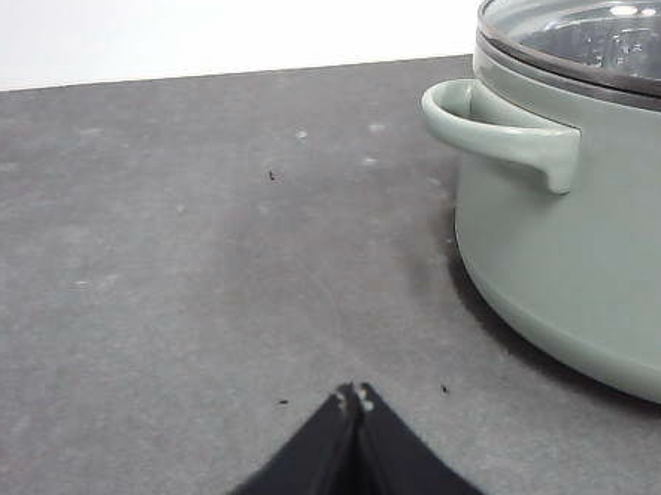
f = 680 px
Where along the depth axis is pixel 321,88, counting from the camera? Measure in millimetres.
~699 millimetres
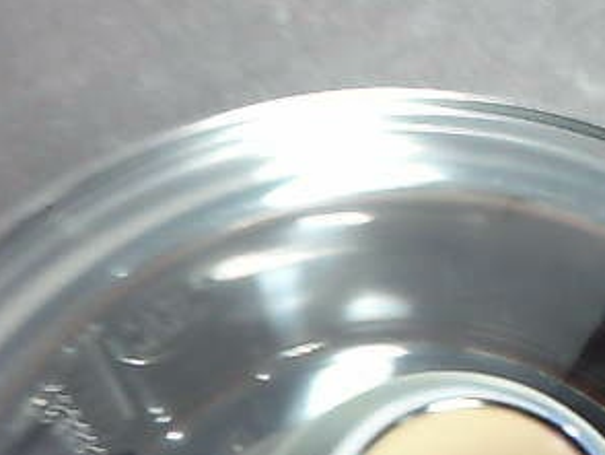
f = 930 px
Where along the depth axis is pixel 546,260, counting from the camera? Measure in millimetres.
~230 millimetres
